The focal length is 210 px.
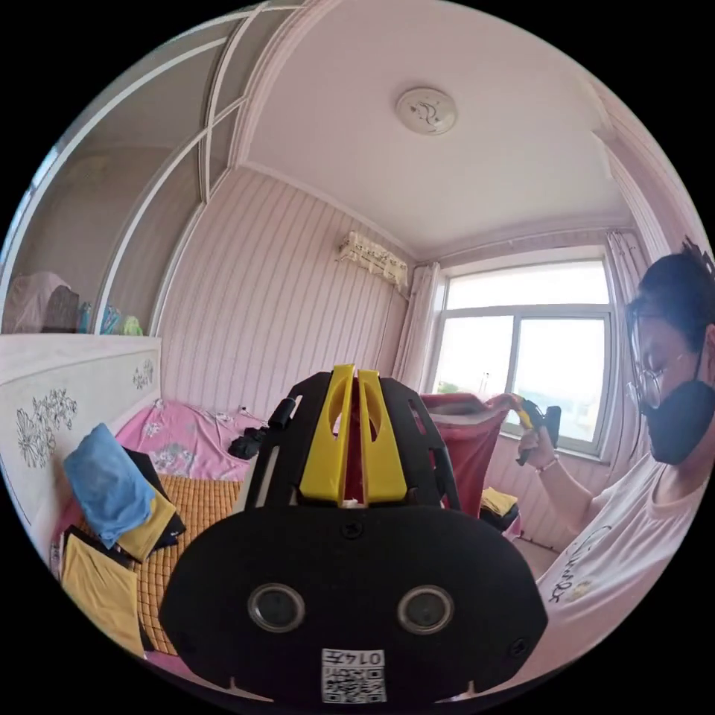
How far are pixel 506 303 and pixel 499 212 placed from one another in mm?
1138

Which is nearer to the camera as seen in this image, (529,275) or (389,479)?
(389,479)

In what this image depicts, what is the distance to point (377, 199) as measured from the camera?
210.1 centimetres

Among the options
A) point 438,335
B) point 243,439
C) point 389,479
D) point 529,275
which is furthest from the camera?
point 438,335

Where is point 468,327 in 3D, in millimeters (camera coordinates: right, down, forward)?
(1495, -513, 2627)

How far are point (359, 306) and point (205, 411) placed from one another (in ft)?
6.974

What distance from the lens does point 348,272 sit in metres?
2.479

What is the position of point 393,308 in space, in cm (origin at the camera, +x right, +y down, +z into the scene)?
(50.2, -80.9, 294.5)

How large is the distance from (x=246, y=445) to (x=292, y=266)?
5.992 feet

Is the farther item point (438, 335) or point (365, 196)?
point (438, 335)

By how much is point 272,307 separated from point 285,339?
369 millimetres

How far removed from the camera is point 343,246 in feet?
7.631

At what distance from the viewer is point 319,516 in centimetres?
4.9

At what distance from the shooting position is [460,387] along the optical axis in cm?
239.6

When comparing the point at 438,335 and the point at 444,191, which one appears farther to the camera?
the point at 438,335

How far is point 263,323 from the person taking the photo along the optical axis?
2005mm

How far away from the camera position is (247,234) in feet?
5.753

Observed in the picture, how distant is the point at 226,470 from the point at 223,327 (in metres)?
1.362

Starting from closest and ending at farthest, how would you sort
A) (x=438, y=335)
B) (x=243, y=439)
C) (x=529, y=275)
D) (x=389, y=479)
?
(x=389, y=479), (x=243, y=439), (x=529, y=275), (x=438, y=335)

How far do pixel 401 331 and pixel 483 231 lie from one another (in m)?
1.849

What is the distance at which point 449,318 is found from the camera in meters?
2.863

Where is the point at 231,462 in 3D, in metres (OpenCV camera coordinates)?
(-0.821, 0.630, 1.119)

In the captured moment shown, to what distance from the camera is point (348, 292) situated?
251.3cm
